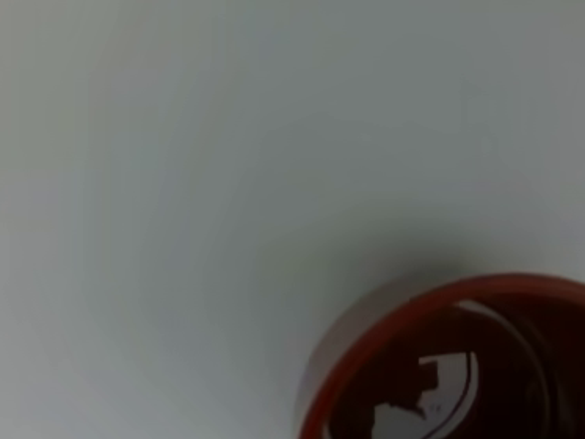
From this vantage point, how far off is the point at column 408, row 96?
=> approximately 0.258 m
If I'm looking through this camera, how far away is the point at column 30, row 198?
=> approximately 0.255 m
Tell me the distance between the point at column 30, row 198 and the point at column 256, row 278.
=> approximately 0.064 m
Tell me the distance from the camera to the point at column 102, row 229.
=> approximately 0.255 m
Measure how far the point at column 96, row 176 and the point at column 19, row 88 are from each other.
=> approximately 0.031 m
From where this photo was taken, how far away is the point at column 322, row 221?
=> approximately 0.257 m
